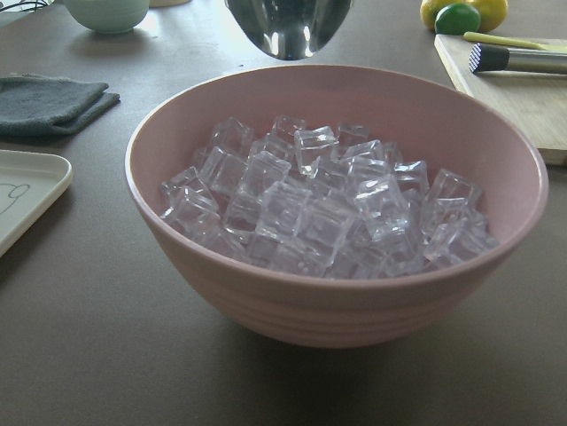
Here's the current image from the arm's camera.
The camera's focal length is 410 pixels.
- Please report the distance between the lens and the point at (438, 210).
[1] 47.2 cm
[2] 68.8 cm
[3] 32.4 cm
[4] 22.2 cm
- [4]
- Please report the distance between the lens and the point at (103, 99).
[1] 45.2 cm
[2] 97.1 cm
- [1]
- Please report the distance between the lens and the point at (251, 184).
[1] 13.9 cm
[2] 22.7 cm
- [2]
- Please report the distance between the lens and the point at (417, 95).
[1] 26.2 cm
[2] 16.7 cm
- [1]
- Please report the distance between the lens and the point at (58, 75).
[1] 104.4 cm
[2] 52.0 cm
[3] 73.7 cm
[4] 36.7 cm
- [2]
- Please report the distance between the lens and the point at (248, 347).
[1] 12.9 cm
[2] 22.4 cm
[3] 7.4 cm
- [2]
